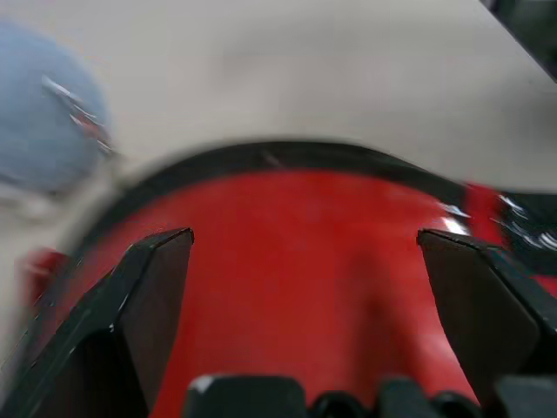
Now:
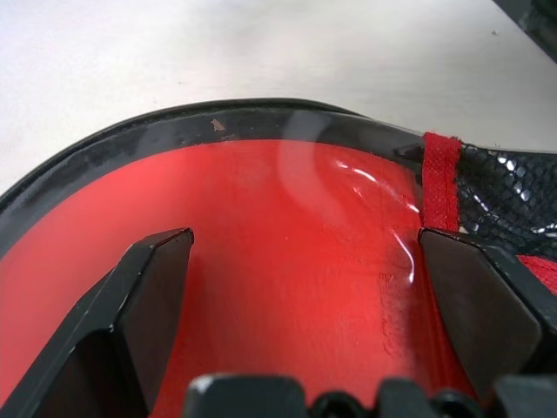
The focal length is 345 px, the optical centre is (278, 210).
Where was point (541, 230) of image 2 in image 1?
out of view
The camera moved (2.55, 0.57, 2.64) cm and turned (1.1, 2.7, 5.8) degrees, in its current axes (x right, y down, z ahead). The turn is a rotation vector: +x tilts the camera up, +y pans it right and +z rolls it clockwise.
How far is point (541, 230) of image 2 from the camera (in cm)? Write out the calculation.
In image 1: out of view, so can't triangulate
Depth by eye ≈ 10.1 cm
